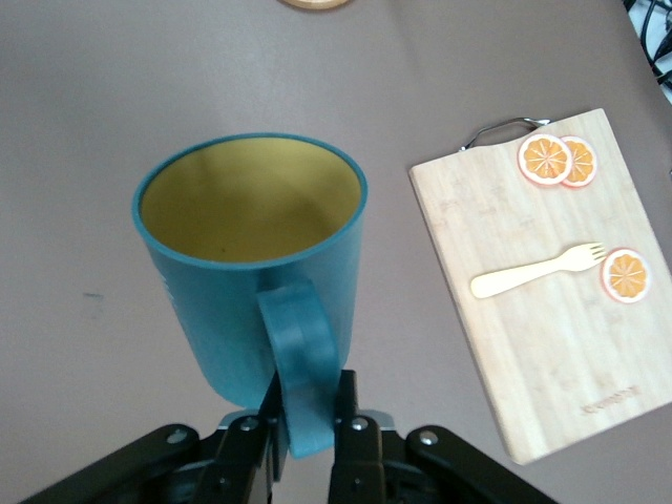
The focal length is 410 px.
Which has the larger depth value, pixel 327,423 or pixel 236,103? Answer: pixel 236,103
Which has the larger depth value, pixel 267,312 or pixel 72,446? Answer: pixel 72,446
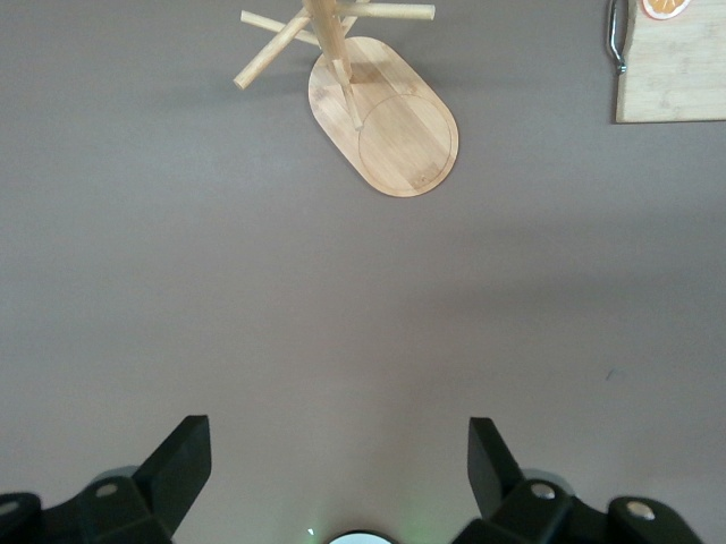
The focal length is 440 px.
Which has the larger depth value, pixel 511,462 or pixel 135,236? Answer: pixel 135,236
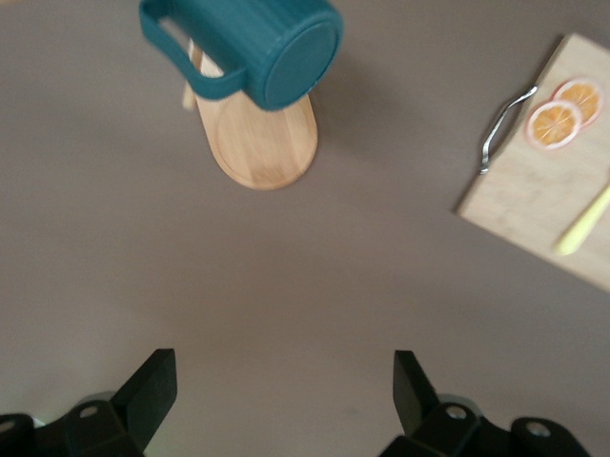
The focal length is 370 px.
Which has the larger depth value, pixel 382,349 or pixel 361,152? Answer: pixel 382,349
